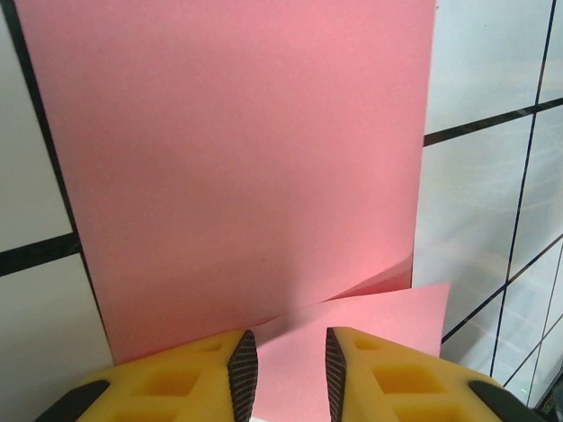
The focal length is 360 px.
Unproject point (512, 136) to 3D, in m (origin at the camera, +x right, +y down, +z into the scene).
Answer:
(0.106, -0.035, 0.162)

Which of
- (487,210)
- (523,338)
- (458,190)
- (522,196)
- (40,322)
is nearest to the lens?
(40,322)

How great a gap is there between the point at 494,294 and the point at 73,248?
211 millimetres

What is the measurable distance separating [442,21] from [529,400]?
36.5 cm

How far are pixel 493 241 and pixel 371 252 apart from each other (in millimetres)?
100

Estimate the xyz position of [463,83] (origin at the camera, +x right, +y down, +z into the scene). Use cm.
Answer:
(6.5, -4.6, 12.6)

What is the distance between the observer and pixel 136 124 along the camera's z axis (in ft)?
0.21

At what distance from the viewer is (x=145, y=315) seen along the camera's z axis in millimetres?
73

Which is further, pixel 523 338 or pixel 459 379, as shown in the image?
pixel 523 338

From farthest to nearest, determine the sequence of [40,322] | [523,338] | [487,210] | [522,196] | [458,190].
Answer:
[523,338] > [522,196] > [487,210] > [458,190] > [40,322]

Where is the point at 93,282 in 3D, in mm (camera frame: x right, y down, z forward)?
(-35, 13, 65)

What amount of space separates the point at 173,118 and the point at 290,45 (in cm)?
3.2

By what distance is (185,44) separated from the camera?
0.214 feet

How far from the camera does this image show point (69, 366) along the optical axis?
0.07 metres

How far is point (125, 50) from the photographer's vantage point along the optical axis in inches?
2.34

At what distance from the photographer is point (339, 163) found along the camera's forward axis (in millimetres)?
97

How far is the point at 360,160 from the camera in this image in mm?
102

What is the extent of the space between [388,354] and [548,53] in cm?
17.1

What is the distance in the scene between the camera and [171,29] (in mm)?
63

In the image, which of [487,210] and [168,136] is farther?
[487,210]

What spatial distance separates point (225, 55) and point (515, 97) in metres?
0.14

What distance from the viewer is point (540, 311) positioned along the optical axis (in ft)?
0.89
